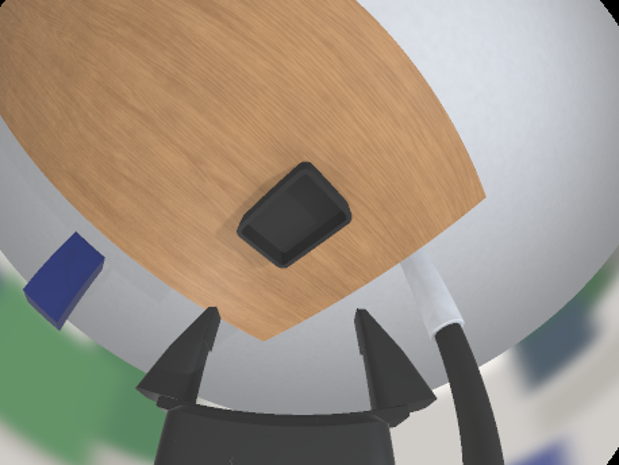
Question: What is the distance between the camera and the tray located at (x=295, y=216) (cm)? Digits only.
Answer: 30.2

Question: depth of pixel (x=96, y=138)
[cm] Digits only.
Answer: 22.4

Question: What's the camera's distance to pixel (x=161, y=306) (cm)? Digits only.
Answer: 175.4

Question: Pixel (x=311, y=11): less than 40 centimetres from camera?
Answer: Yes.

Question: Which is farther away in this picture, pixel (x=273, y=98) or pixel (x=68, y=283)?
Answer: pixel (x=68, y=283)

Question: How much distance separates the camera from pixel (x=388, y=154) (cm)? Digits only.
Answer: 25.9

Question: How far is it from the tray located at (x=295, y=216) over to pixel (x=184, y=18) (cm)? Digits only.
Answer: 28.8

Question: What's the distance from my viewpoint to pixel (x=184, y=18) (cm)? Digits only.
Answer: 15.9

